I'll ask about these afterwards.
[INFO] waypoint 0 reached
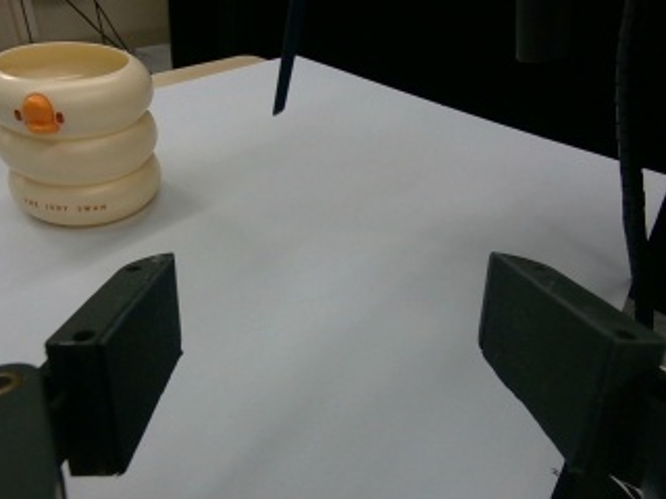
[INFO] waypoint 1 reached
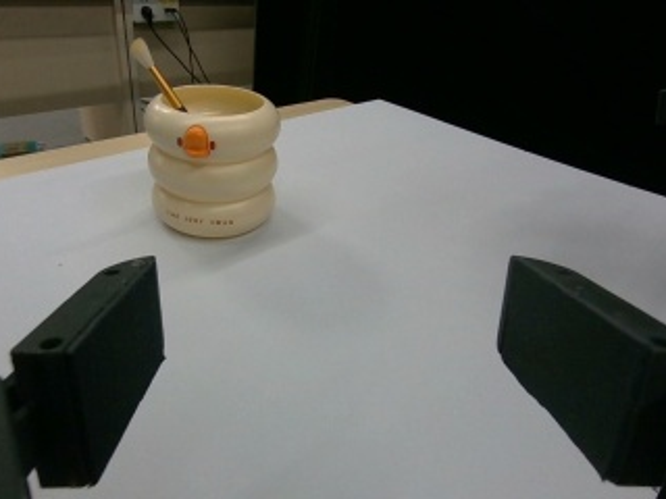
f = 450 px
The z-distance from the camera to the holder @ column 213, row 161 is 12.3 in.
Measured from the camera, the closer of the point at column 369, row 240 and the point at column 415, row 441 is the point at column 415, row 441.
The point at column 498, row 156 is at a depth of 23.3 in.
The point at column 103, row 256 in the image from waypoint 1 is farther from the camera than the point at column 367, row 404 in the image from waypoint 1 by 2.9 in.
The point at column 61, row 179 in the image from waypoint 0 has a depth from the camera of 10.5 in.
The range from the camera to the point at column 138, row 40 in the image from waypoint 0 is 61.7 in.
